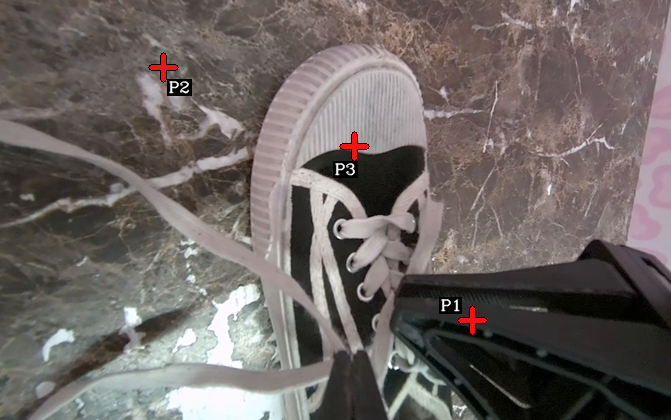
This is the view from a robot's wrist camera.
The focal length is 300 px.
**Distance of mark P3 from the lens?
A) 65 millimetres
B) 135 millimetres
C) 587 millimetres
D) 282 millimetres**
B

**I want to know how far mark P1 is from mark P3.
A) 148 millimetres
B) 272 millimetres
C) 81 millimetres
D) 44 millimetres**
C

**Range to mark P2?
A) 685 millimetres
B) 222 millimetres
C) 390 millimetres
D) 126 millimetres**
D

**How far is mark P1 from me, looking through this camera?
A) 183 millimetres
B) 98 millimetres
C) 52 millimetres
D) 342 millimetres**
B

